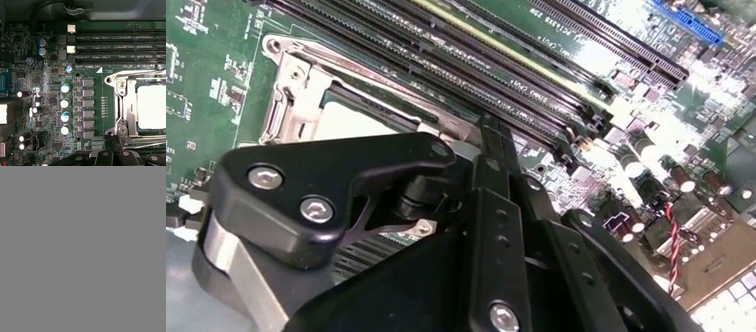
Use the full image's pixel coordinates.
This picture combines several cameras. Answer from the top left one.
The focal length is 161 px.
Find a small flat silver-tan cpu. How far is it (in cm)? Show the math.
Position in the image: (156, 106)
Edges: (155, 84), (157, 129)
Size in the image = sqrt((157 - 155)**2 + (129 - 84)**2) = 45 px
Physical size ~ 4.4 cm
Distance from the camera = focal length * physical size / size in the image = 161 * 4.4 / 45 = 15.7 cm
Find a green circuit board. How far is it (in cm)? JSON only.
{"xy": [44, 94], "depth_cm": 16.5}
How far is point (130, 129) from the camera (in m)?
0.160
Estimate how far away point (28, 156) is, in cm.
15.9
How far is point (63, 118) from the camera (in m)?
0.157
